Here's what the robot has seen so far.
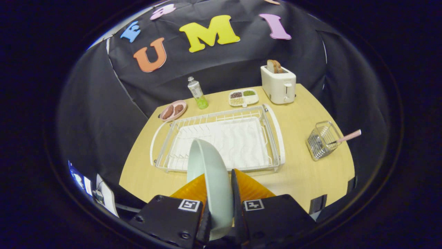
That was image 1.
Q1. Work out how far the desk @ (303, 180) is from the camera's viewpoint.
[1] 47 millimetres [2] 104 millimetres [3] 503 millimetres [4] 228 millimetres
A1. 4

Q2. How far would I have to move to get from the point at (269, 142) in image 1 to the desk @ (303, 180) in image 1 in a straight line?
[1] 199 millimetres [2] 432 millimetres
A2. 1

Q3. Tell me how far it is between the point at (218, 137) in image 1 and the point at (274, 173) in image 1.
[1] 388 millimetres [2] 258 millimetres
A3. 2

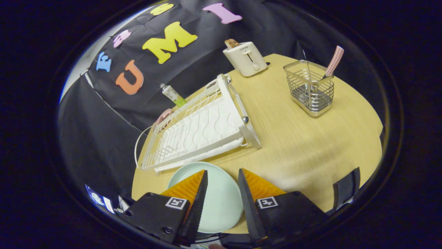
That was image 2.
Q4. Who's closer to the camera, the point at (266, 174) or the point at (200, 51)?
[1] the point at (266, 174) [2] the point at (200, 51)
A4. 1

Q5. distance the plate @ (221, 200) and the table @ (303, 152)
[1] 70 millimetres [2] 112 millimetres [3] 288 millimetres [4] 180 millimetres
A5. 4

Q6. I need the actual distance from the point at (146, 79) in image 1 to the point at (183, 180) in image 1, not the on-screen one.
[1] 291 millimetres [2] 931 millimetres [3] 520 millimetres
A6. 2

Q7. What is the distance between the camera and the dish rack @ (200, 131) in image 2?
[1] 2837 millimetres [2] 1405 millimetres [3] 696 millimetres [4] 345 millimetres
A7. 4

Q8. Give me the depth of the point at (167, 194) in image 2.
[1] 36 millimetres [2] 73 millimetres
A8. 2

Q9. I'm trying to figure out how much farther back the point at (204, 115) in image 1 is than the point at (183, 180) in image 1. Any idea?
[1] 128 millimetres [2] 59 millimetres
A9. 1

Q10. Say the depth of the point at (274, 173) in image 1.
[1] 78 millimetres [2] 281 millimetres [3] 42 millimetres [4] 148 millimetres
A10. 2

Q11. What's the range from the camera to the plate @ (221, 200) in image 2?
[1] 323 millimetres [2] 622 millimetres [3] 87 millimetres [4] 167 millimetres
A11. 4

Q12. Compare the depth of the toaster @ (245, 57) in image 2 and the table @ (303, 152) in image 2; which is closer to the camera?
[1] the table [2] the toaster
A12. 1

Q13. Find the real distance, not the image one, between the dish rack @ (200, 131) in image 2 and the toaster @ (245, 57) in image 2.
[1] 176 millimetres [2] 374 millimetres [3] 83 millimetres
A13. 2

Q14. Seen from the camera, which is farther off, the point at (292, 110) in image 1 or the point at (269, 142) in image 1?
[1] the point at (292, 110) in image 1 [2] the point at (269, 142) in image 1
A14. 1

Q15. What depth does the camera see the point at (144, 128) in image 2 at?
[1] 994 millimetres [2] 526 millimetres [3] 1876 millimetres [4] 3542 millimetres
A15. 1

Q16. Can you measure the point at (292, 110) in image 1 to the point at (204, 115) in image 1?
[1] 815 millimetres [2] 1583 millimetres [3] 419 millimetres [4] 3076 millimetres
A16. 3

